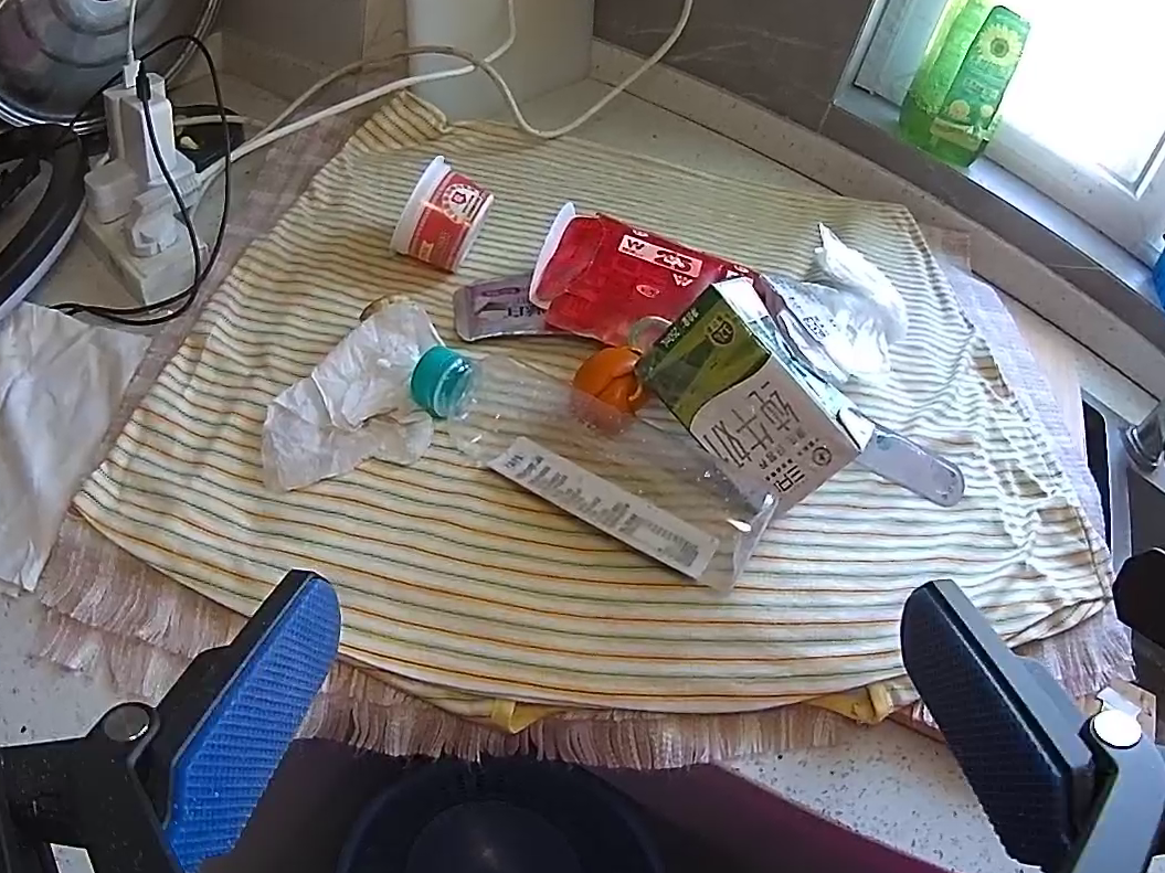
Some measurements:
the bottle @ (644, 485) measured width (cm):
5.7
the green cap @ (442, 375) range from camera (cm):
33.0
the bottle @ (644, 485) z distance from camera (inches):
13.2
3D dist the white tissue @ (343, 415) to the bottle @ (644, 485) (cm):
15.5
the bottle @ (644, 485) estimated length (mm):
189
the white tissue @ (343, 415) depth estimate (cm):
32.4
